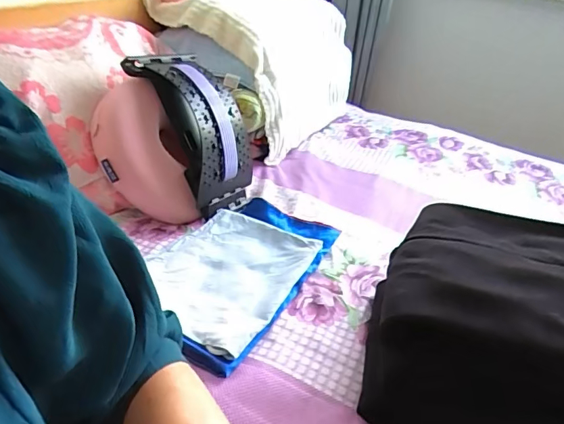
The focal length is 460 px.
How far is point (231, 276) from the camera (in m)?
0.692
